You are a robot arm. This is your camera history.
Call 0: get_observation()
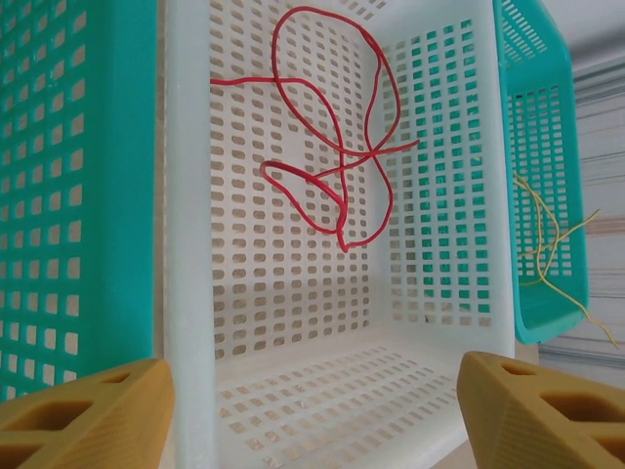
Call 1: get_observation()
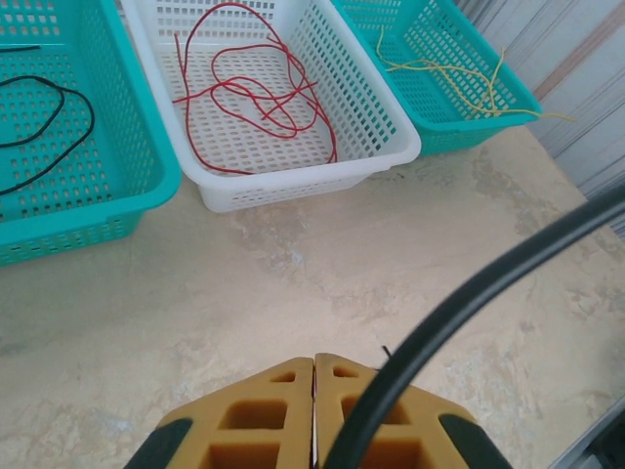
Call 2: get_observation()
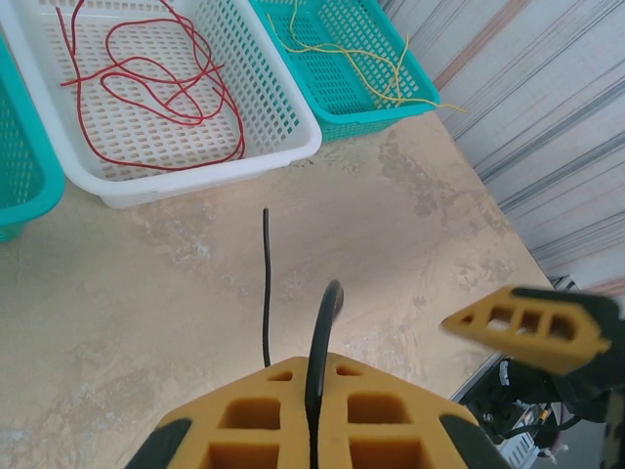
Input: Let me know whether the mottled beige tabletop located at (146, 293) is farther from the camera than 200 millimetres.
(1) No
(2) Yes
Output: (2) Yes
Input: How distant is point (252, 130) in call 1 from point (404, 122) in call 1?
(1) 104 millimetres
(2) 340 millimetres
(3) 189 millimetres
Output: (3) 189 millimetres
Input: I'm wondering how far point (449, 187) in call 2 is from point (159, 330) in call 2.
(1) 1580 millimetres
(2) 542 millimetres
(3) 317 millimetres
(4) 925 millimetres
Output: (2) 542 millimetres
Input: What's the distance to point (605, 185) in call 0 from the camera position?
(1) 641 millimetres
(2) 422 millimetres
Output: (1) 641 millimetres
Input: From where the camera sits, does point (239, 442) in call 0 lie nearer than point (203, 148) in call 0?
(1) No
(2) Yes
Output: (1) No
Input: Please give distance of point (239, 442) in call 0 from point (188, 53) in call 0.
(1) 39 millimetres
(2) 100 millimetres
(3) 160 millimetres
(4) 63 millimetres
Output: (3) 160 millimetres
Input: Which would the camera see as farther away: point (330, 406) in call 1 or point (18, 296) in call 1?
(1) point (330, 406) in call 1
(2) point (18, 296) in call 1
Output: (2) point (18, 296) in call 1
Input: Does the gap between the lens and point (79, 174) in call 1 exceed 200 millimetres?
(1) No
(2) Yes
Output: (2) Yes
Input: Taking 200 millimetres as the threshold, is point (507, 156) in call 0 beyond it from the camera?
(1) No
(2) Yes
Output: (2) Yes
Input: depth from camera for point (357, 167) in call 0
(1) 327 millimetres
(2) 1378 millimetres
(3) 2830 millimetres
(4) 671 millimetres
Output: (1) 327 millimetres
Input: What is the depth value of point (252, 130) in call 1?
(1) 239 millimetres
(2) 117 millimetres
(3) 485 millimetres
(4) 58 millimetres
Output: (3) 485 millimetres
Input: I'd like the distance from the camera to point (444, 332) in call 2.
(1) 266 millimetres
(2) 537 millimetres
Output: (2) 537 millimetres
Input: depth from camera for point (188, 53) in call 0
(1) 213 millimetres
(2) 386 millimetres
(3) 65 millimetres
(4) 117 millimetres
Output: (4) 117 millimetres
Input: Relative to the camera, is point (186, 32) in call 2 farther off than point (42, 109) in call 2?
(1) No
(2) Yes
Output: (2) Yes
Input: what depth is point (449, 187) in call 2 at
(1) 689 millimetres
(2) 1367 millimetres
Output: (1) 689 millimetres
